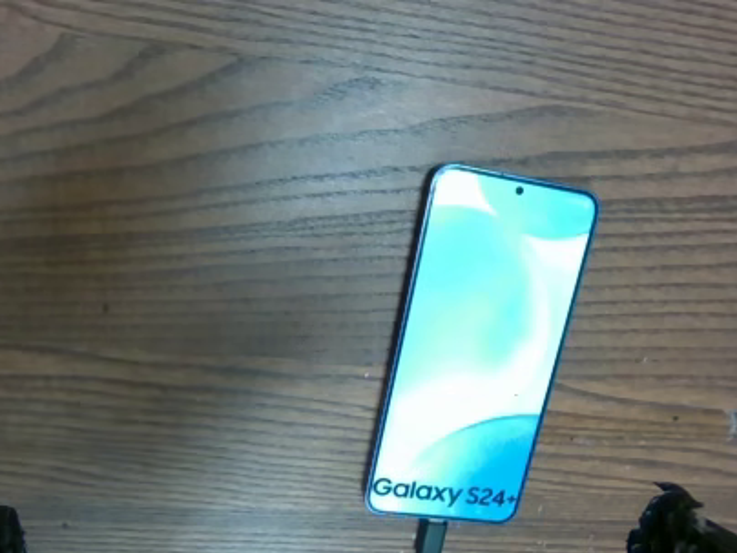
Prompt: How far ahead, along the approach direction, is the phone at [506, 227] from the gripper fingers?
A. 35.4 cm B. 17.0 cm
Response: B

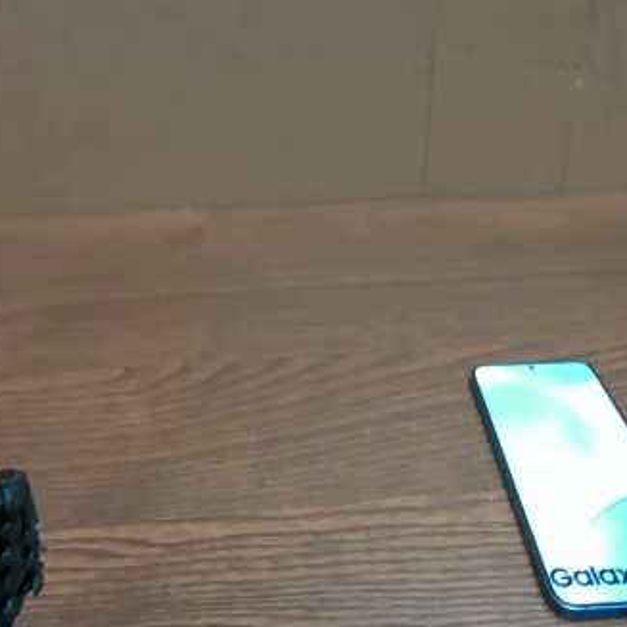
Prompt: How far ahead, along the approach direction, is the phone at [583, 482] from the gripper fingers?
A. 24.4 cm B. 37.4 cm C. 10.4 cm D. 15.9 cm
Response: D

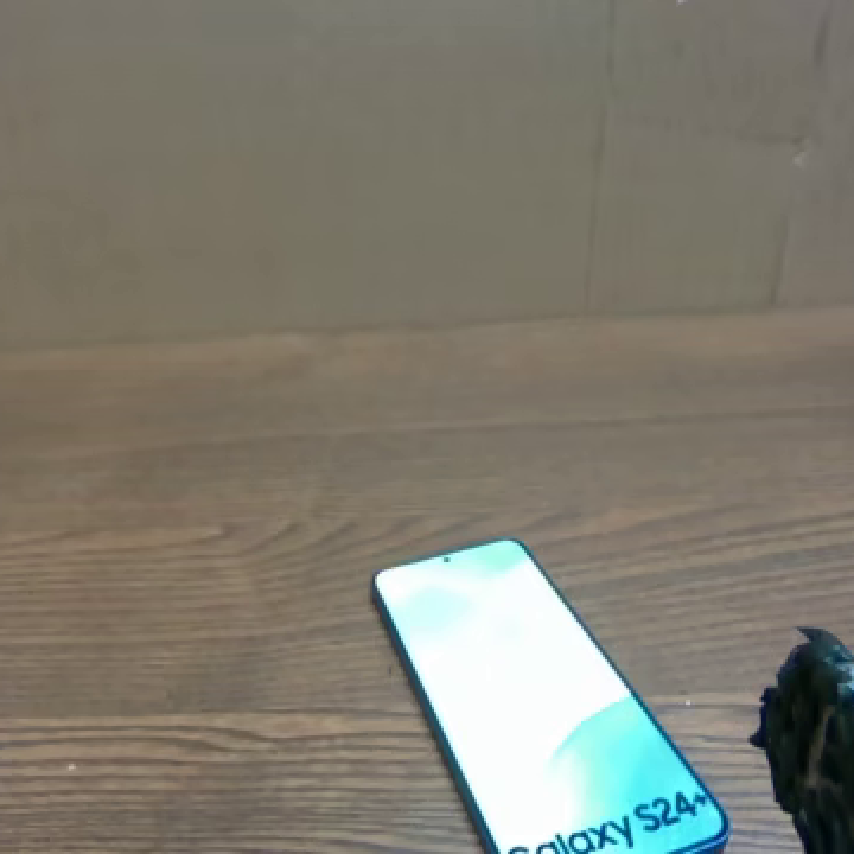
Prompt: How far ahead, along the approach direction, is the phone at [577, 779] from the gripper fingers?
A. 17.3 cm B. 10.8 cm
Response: B

